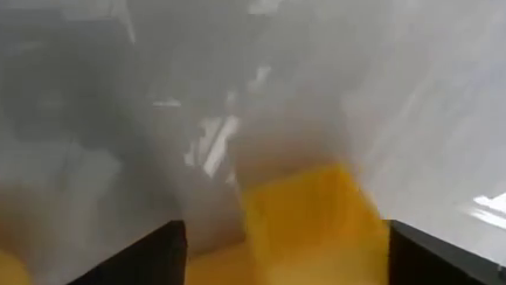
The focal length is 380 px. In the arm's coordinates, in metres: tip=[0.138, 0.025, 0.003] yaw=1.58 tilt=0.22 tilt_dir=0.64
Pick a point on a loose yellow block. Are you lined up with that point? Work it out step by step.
Loose yellow block: pixel (311, 248)
Spot straight below the gripper: (281, 242)
Gap right in the picture ≈ 0.004 m
Gap up in the picture ≈ 0.009 m
Picture right, in the arm's axes = (cos(yaw), sin(yaw)) = (cos(1.58), sin(1.58)) = (-0.009, 1.000)
Picture up, in the arm's axes = (-sin(yaw), cos(yaw)) = (-1.000, -0.009)
Move = gap right · picture right + gap up · picture up = 0.004 · (-0.009, 1.000) + 0.009 · (-1.000, -0.009) = (-0.009, 0.004) m
Target = tip + move = (0.138, 0.025) + (-0.009, 0.004) = (0.129, 0.029) m
Distance to move = √((-0.009)² + 0.004²) = 0.010 m
Lined up (within 0.02 m)? 0.010 < 0.02, so yes
